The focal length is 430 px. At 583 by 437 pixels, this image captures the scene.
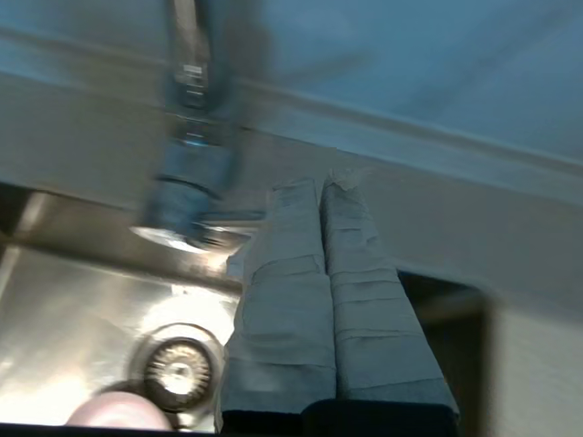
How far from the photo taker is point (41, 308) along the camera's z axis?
49.3 centimetres

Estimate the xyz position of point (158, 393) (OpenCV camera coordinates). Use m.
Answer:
(-0.152, 0.199, 0.483)

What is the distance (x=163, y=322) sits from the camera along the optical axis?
0.510 m

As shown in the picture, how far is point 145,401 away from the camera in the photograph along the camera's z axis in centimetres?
47.0

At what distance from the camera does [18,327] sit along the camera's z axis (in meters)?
0.482

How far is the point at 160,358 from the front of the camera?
496 millimetres

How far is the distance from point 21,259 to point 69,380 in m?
0.159

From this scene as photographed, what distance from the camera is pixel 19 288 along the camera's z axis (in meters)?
0.497

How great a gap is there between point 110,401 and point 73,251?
17.7 cm

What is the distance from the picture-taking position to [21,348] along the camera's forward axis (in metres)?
0.474

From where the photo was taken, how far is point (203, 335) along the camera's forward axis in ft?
1.680

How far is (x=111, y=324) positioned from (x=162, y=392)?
99mm

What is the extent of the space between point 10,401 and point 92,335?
10.4 centimetres

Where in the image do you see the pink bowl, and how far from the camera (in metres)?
(118,411), 0.458 metres

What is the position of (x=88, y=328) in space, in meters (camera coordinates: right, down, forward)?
(-0.238, 0.129, 0.494)
